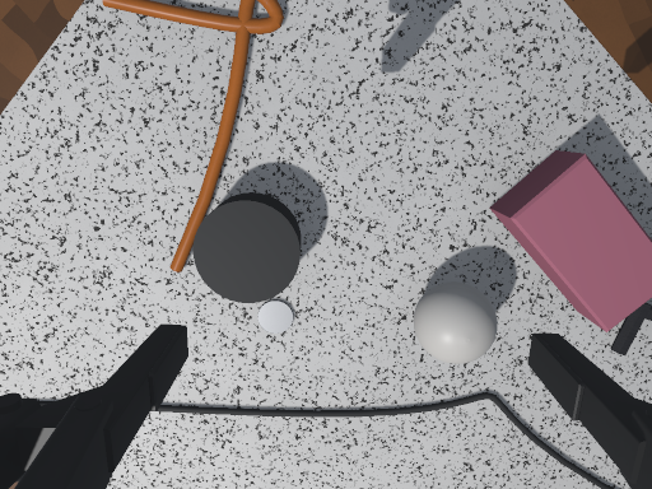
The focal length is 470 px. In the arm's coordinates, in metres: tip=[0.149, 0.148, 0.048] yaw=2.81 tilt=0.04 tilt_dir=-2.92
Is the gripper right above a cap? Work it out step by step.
Cap: at (248, 247)
Going straight down, the gripper lands at: (335, 232)
Error right in the picture: about -0.043 m
Error up in the picture: about -0.002 m
Picture right, in the arm's axes = (cos(yaw), sin(yaw)) = (cos(2.81), sin(2.81)) = (-0.946, 0.326)
Picture up, in the arm's axes = (-sin(yaw), cos(yaw)) = (-0.326, -0.946)
Move = error right * picture right + error up * picture up = -0.043 * (-0.946, 0.326) + (-0.002) * (-0.326, -0.946) = (0.041, -0.012) m
Target = tip + move = (0.149, 0.148) + (0.041, -0.012) = (0.190, 0.136) m
Distance to move = sqrt(0.041^2 + (-0.012)^2) = 0.043 m
Lined up (within 0.02 m)? 0.043 >= 0.02, so no
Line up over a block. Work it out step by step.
Block: at (581, 237)
Going straight down, the gripper lands at: (335, 232)
Error right in the picture: about 0.119 m
Error up in the picture: about 0.007 m
Picture right, in the arm's axes = (cos(yaw), sin(yaw)) = (cos(2.81), sin(2.81)) = (-0.946, 0.326)
Picture up, in the arm's axes = (-sin(yaw), cos(yaw)) = (-0.326, -0.946)
Move = error right * picture right + error up * picture up = 0.119 * (-0.946, 0.326) + 0.007 * (-0.326, -0.946) = (-0.115, 0.032) m
Target = tip + move = (0.149, 0.148) + (-0.115, 0.032) = (0.034, 0.180) m
Distance to move = sqrt((-0.115)^2 + 0.032^2) = 0.119 m
Lined up to begin with (within 0.02 m)? 0.119 >= 0.02, so no
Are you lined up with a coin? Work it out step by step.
Coin: at (275, 316)
Going straight down, the gripper lands at: (335, 232)
Error right in the picture: about -0.032 m
Error up in the picture: about -0.049 m
Picture right, in the arm's axes = (cos(yaw), sin(yaw)) = (cos(2.81), sin(2.81)) = (-0.946, 0.326)
Picture up, in the arm's axes = (-sin(yaw), cos(yaw)) = (-0.326, -0.946)
Move = error right * picture right + error up * picture up = -0.032 * (-0.946, 0.326) + (-0.049) * (-0.326, -0.946) = (0.046, 0.036) m
Target = tip + move = (0.149, 0.148) + (0.046, 0.036) = (0.195, 0.184) m
Distance to move = sqrt(0.046^2 + 0.036^2) = 0.058 m
Lined up (within 0.02 m)? 0.058 >= 0.02, so no
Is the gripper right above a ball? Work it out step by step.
Ball: at (455, 322)
Going straight down, the gripper lands at: (335, 232)
Error right in the picture: about 0.058 m
Error up in the picture: about -0.034 m
Picture right, in the arm's axes = (cos(yaw), sin(yaw)) = (cos(2.81), sin(2.81)) = (-0.946, 0.326)
Picture up, in the arm's axes = (-sin(yaw), cos(yaw)) = (-0.326, -0.946)
Move = error right * picture right + error up * picture up = 0.058 * (-0.946, 0.326) + (-0.034) * (-0.326, -0.946) = (-0.044, 0.051) m
Target = tip + move = (0.149, 0.148) + (-0.044, 0.051) = (0.105, 0.199) m
Distance to move = sqrt((-0.044)^2 + 0.051^2) = 0.067 m
Lined up (within 0.02 m)? 0.067 >= 0.02, so no
